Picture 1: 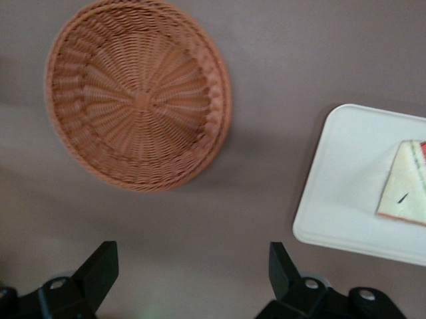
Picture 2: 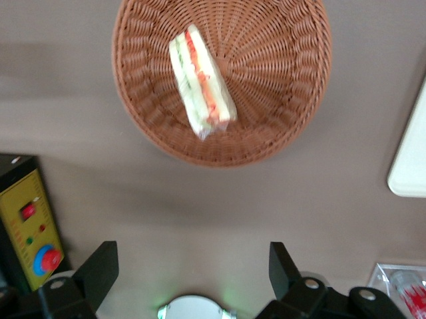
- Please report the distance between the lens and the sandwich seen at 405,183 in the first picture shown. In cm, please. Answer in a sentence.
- The estimated depth of the sandwich seen at 405,183 in the first picture shown from the camera is 45.1cm.
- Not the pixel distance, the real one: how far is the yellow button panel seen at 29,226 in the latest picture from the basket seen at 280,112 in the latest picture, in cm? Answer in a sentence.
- The straight-line distance between the yellow button panel seen at 29,226 in the latest picture and the basket seen at 280,112 in the latest picture is 48.6cm.
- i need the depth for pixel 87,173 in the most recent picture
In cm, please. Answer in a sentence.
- The distance from the camera to pixel 87,173 in the most recent picture is 49.9cm.
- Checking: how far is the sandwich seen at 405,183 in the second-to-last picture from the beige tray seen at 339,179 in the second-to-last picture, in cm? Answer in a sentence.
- The estimated distance from the beige tray seen at 339,179 in the second-to-last picture to the sandwich seen at 405,183 in the second-to-last picture is 11.5cm.
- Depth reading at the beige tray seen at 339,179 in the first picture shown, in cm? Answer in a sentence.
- The photo places the beige tray seen at 339,179 in the first picture shown at a depth of 45.8cm.
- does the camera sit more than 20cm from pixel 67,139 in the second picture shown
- yes
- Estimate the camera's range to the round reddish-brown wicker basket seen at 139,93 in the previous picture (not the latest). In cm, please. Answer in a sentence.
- The estimated depth of the round reddish-brown wicker basket seen at 139,93 in the previous picture (not the latest) from the camera is 43.2cm.
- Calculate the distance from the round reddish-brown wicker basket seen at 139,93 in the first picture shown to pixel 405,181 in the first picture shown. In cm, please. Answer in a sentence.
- A string stretched from the round reddish-brown wicker basket seen at 139,93 in the first picture shown to pixel 405,181 in the first picture shown would measure 48.4cm.
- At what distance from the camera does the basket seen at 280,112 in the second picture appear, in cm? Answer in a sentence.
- The camera sees the basket seen at 280,112 in the second picture at a depth of 40.1cm.
